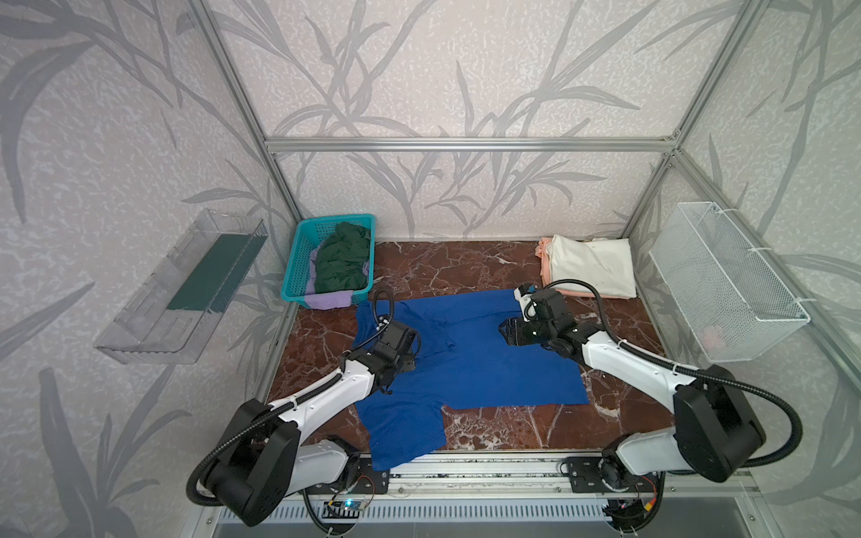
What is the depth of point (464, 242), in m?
1.250
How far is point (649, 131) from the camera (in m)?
0.966
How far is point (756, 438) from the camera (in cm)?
44.5
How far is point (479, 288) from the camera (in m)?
1.103
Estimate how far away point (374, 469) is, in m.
0.752
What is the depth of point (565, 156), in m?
1.036
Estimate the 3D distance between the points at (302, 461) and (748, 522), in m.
0.910
